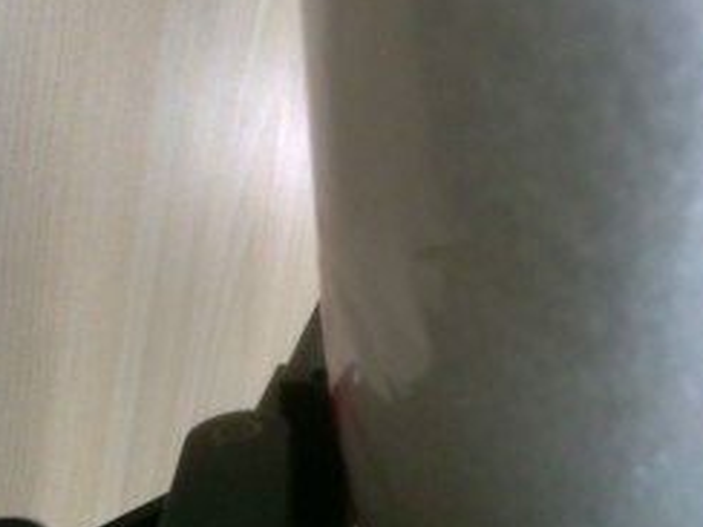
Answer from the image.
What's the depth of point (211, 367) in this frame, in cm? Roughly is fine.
27 centimeters

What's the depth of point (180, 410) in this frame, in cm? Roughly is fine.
26 centimeters

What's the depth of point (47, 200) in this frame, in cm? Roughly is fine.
19 centimeters

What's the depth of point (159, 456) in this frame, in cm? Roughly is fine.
25 centimeters

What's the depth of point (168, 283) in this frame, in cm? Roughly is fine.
24 centimeters

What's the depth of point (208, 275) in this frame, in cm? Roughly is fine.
26 centimeters

